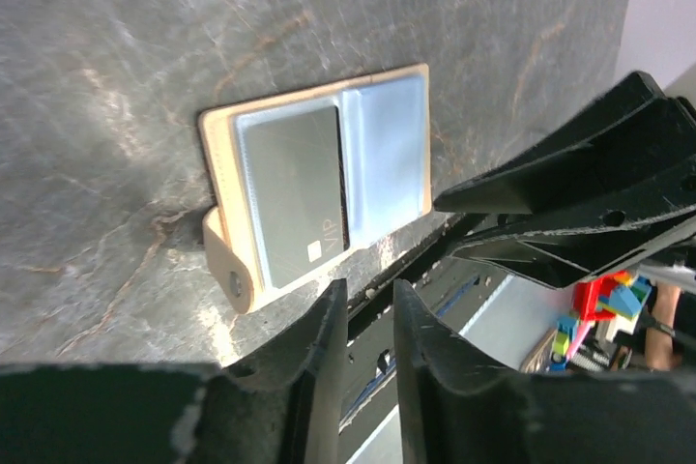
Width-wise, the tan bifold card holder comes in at 9.8 cm.
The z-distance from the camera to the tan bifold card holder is 21.1 cm.
